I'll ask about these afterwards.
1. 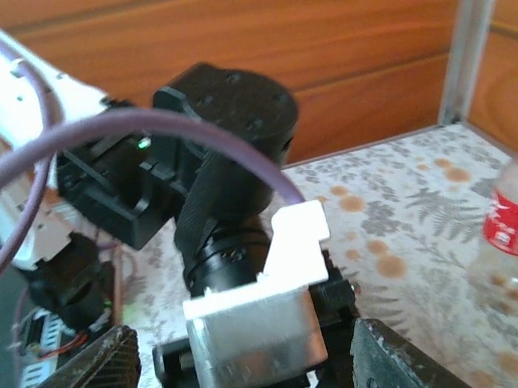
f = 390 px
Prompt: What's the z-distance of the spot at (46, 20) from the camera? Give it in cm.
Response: I'd say 58.2 centimetres.

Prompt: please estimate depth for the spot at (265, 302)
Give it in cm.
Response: About 12.4 centimetres from the camera.

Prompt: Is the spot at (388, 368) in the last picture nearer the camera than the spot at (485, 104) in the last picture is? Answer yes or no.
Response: yes

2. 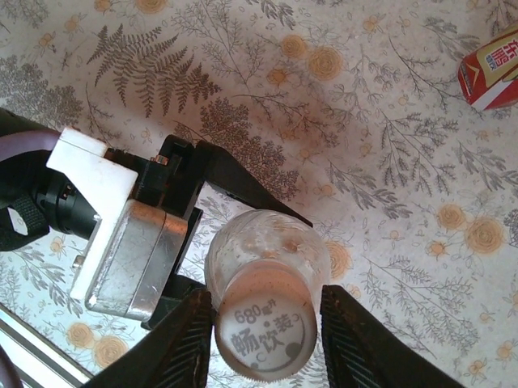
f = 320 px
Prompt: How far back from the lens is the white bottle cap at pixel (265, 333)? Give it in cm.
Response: Close to 9.3 centimetres.

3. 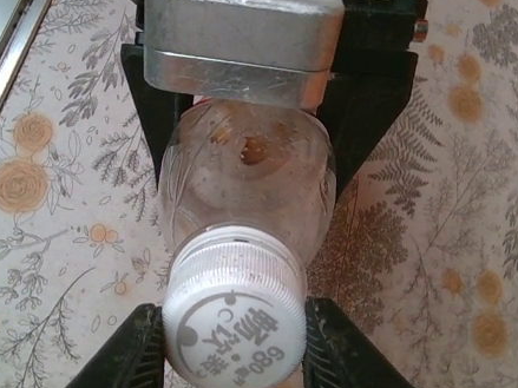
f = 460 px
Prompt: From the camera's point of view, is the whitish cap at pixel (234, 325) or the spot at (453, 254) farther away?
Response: Probably the spot at (453, 254).

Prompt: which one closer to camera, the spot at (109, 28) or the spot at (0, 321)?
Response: The spot at (0, 321) is closer to the camera.

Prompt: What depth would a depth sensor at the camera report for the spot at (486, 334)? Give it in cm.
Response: Depth: 41.9 centimetres.

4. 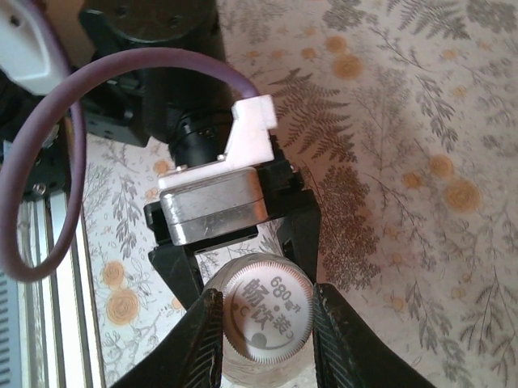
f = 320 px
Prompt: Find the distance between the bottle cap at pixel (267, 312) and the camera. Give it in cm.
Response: That's 9.3 centimetres.

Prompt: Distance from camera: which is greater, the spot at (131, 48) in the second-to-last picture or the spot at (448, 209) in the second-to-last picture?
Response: The spot at (448, 209) in the second-to-last picture.

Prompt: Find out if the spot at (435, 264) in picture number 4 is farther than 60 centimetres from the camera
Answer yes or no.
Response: no

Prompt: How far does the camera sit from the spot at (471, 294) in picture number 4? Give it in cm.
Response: Somewhere near 32.0 centimetres.

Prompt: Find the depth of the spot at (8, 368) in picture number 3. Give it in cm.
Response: I'd estimate 29.0 centimetres.

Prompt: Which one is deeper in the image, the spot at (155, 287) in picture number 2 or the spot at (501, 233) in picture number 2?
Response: Probably the spot at (501, 233) in picture number 2.

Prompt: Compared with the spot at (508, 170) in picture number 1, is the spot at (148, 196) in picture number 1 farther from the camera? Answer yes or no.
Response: no

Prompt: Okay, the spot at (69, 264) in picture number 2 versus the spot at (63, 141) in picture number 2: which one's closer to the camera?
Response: Pretty sure it's the spot at (63, 141) in picture number 2.

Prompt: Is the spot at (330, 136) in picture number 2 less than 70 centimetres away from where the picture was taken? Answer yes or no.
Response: yes

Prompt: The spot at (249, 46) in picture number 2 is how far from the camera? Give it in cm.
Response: The camera is 35.5 centimetres from the spot at (249, 46) in picture number 2.

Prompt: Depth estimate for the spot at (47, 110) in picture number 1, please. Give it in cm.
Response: The camera is 24.9 centimetres from the spot at (47, 110) in picture number 1.

